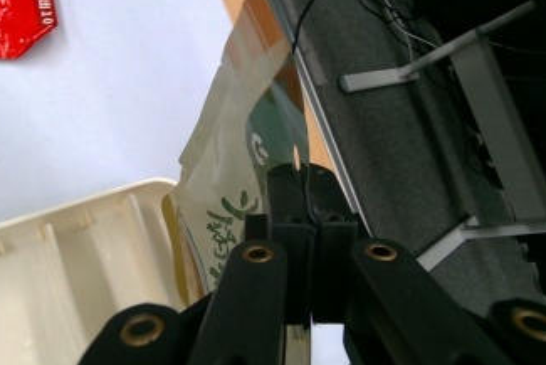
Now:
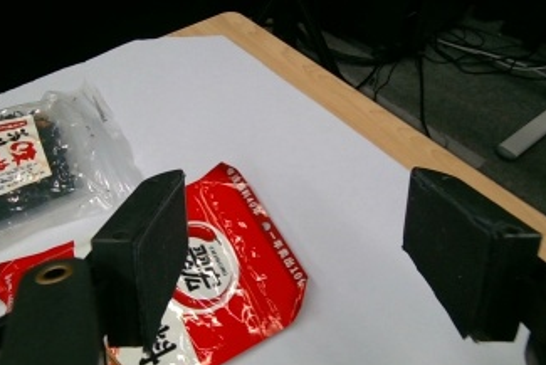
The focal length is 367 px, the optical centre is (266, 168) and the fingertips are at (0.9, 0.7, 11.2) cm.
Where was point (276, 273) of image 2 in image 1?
[23, 6]
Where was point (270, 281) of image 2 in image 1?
[11, 10]
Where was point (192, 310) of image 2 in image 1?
out of view
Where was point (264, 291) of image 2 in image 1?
out of view
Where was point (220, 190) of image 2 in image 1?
out of view
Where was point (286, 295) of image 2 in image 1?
[24, 31]
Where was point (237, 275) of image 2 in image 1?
out of view
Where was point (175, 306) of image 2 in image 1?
out of view
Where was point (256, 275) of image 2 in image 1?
out of view
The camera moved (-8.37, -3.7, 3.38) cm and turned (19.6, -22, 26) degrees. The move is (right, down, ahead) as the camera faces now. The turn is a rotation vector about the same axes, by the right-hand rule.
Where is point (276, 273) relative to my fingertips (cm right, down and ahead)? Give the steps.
In image 1: (23, 6)
Lens distortion: small
Without the rotation = (23, 6) rotated by (-19.6, 22, -26) degrees = (183, 221)
Shift in x = 183 − 276 = -93 px
Pixels from centre = 183 − 266 = -83 px
Depth = (focal length × move right − pixels from centre × move ahead) ÷ shift = (367 × (-8.37) − (-83) × 3.38) ÷ (-93) = (-3071.79 − (-280.54)) ÷ (-93) = -2791.25 ÷ (-93) = 30.0 cm
Right of the camera = (x − centre x) × depth ÷ focal length = (276 − 266) × 30.0 ÷ 367 = 0.8 cm
Down from the camera = (y − centre y) × depth ÷ focal length = (273 − 168) × 30.0 ÷ 367 = 8.6 cm
Offset = (right, down, depth) − fingertips = (0.8, 8.6, 30.0) − (0.9, 0.7, 11.2) = (-0.1, 7.9, 18.8) cm
Would the fingertips close on that exact spot? no
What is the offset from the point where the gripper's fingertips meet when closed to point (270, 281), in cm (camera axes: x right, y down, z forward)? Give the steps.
In image 1: (11, 10)
Lens distortion: small
Without the rotation = (11, 10) rotated by (-19.6, 22, -26) degrees = (177, 228)
Shift in x = 177 − 270 = -93 px
Pixels from centre = 177 − 266 = -89 px
Depth = (focal length × move right − pixels from centre × move ahead) ÷ shift = (367 × (-8.37) − (-89) × 3.38) ÷ (-93) = (-3071.79 − (-300.82)) ÷ (-93) = -2770.97 ÷ (-93) = 29.8 cm
Right of the camera = (x − centre x) × depth ÷ focal length = (270 − 266) × 29.8 ÷ 367 = 0.3 cm
Down from the camera = (y − centre y) × depth ÷ focal length = (281 − 168) × 29.8 ÷ 367 = 9.2 cm
Offset = (right, down, depth) − fingertips = (0.3, 9.2, 29.8) − (0.9, 0.7, 11.2) = (-0.6, 8.5, 18.6) cm
Would the fingertips close on that exact spot? no
